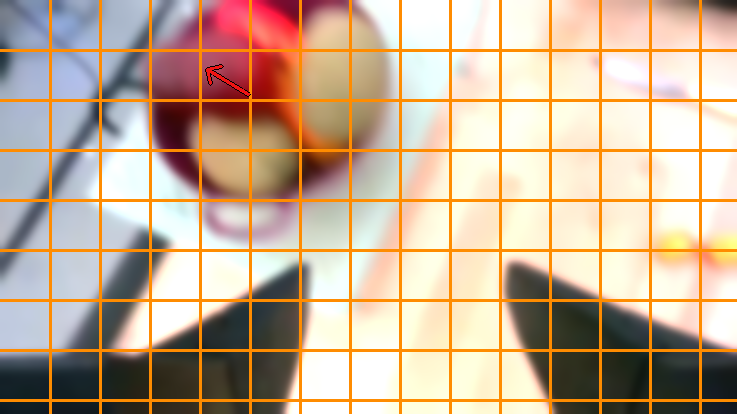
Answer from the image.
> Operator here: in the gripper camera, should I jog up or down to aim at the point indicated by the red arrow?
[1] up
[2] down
1
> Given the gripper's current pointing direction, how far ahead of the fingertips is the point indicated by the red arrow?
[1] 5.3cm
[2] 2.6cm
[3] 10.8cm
3
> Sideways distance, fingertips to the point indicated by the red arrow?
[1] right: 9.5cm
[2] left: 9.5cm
2
